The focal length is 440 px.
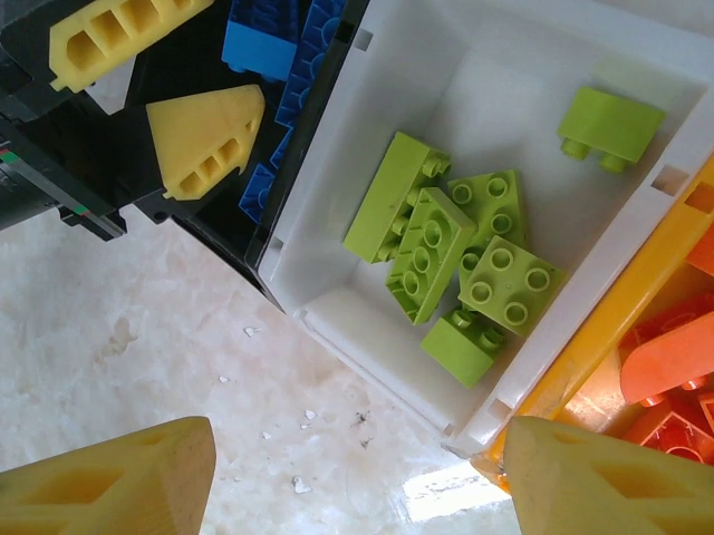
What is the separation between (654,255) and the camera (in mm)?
122

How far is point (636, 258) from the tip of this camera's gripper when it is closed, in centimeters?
9.5

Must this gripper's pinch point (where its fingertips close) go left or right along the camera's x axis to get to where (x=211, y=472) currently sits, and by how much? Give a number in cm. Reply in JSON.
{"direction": "left", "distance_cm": 3.2}

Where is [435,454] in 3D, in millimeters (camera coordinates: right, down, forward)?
(46, 106, 255)

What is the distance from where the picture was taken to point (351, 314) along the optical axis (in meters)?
0.244

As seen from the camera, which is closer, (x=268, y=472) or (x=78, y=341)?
(x=268, y=472)

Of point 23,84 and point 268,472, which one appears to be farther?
point 268,472

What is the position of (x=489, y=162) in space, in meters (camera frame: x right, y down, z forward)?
(0.066, -0.055, 0.218)

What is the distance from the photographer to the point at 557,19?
0.131 m

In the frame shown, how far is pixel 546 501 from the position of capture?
0.245 ft

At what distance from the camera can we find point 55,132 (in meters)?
0.166

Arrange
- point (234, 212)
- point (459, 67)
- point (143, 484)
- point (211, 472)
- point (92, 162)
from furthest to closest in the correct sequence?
point (234, 212) → point (459, 67) → point (92, 162) → point (211, 472) → point (143, 484)

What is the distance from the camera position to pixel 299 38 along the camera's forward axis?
0.681ft

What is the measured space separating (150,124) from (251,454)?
245 mm

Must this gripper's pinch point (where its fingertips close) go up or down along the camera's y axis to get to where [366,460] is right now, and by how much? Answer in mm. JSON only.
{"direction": "down", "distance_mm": 86}

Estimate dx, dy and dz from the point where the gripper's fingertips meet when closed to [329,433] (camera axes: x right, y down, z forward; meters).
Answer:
(-0.019, 0.072, 0.199)

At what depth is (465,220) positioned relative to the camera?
0.195 meters

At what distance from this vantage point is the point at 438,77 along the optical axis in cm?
20.7

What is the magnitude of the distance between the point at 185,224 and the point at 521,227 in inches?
8.00

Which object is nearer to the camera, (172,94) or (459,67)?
(459,67)

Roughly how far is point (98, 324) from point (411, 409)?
0.341 m

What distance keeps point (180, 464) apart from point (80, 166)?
147 millimetres

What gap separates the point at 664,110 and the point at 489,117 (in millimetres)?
80

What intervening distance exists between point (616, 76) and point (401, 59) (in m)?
0.077

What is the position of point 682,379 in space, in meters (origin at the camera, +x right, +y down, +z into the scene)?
(0.120, 0.040, 0.161)

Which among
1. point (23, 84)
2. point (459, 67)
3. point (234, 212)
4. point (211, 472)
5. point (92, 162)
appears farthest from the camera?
point (234, 212)

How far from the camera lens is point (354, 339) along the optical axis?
22.7cm
